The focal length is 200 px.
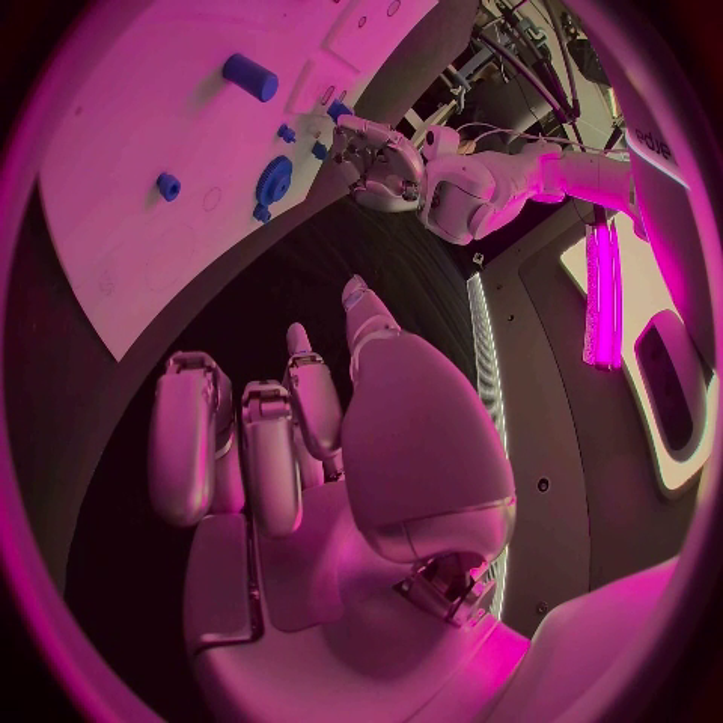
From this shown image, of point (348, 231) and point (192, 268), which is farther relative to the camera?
point (348, 231)

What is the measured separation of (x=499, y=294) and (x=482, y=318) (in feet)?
1.18

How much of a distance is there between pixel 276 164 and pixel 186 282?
15.7cm

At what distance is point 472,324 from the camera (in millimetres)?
2178

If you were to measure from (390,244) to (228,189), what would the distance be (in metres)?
1.61

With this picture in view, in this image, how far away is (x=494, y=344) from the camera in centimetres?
176.9

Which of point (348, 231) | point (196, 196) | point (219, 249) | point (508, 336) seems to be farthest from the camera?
point (508, 336)

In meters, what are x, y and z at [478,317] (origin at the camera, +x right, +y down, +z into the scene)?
(1.463, -0.428, 2.158)

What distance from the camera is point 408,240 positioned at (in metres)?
1.83

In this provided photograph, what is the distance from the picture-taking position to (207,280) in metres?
0.24

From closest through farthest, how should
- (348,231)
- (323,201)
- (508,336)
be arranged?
1. (323,201)
2. (348,231)
3. (508,336)

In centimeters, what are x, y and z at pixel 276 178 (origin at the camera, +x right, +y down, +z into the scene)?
(-10.0, -18.4, 20.4)

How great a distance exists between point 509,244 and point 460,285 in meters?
1.08

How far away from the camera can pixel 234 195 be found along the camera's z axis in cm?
17.3

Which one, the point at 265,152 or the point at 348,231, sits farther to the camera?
the point at 348,231

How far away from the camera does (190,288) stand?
0.21 meters

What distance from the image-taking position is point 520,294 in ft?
5.84

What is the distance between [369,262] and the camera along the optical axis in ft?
4.28

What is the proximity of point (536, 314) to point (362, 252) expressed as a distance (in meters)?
1.74

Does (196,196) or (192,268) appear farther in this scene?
(192,268)

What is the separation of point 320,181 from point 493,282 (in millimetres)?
2714

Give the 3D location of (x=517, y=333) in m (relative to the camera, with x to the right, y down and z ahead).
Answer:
(1.557, -0.216, 1.592)

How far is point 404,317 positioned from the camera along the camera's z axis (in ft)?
4.45
